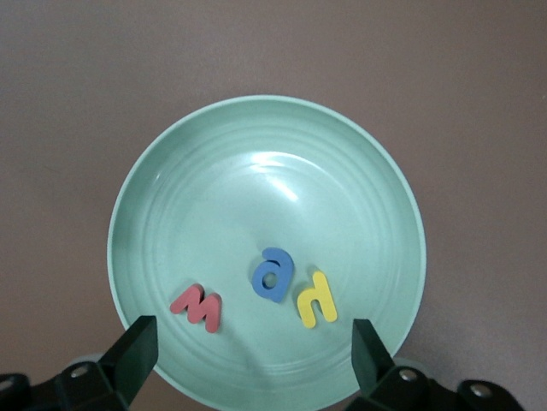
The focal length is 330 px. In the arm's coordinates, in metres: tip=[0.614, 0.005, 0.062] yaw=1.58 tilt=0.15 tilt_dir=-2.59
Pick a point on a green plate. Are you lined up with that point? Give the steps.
Green plate: pixel (255, 173)
Going straight down, the gripper lands at: (268, 304)
Gap right in the picture ≈ -0.007 m
Gap up in the picture ≈ 0.090 m
Picture right, in the arm's axes = (cos(yaw), sin(yaw)) = (cos(1.58), sin(1.58)) = (-0.009, 1.000)
Picture up, in the arm's axes = (-sin(yaw), cos(yaw)) = (-1.000, -0.009)
Move = gap right × picture right + gap up × picture up = -0.007 × (-0.009, 1.000) + 0.090 × (-1.000, -0.009) = (-0.090, -0.008) m
New position = tip + move = (0.614, 0.005) + (-0.090, -0.008) = (0.524, -0.003) m
Length of the move = √((-0.090)² + (-0.008)²) = 0.090 m
Lined up (within 0.02 m)? 0.090 ≥ 0.02, so no
